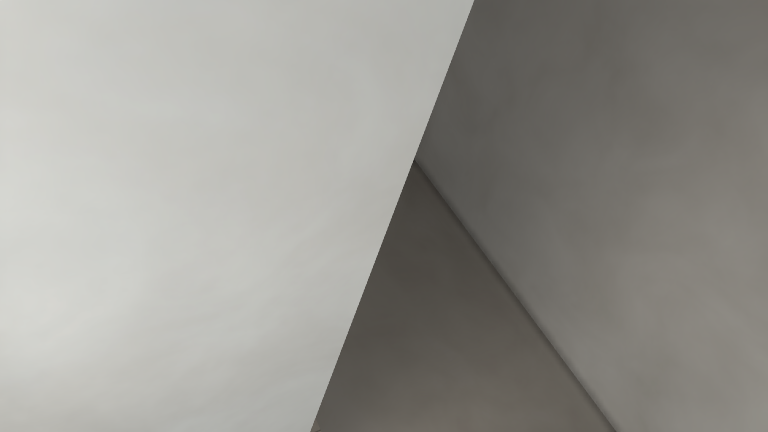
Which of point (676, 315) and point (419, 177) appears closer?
point (676, 315)

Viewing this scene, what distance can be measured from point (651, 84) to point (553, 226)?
720mm

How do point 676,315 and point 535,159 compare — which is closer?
point 676,315

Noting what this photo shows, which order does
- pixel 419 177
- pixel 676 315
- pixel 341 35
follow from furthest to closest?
1. pixel 419 177
2. pixel 676 315
3. pixel 341 35

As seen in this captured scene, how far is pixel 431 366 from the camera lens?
2345 millimetres

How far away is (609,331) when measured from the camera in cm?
228.0

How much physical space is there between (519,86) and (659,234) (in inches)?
33.04

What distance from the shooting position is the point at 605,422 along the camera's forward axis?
2369 mm

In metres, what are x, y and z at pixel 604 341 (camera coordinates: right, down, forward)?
(0.884, 0.503, 2.312)

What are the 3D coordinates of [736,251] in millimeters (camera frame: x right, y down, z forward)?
(1092, 110, 1788)

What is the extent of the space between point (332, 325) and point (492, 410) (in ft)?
4.88

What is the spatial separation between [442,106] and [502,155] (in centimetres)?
47.9

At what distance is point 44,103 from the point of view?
0.46 meters

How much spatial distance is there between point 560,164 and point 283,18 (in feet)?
6.51

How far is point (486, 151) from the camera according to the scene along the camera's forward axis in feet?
8.84

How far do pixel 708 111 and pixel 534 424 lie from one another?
1.32 m

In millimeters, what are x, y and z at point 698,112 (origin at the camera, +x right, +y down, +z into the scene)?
(983, -323, 1803)

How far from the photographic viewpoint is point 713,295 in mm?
1881

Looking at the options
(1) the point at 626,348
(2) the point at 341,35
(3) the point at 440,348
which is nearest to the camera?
(2) the point at 341,35

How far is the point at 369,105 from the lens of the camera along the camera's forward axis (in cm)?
64.4

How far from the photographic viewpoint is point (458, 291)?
265.1 centimetres

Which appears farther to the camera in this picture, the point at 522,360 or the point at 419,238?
the point at 419,238

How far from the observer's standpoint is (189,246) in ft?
2.21
